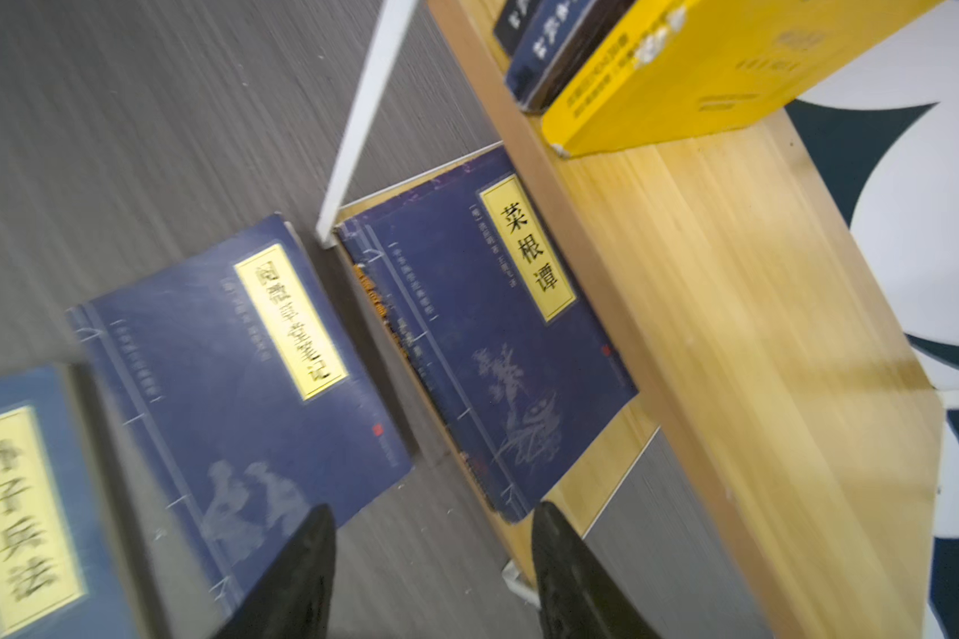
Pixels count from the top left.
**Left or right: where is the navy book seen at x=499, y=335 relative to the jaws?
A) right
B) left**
A)

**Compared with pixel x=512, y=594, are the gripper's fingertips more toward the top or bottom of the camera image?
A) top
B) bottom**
A)

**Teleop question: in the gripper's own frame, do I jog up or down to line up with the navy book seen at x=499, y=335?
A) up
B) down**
B)

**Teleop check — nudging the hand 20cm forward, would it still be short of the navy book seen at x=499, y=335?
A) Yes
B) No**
B)

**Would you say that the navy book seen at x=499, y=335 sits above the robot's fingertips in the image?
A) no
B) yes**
B)

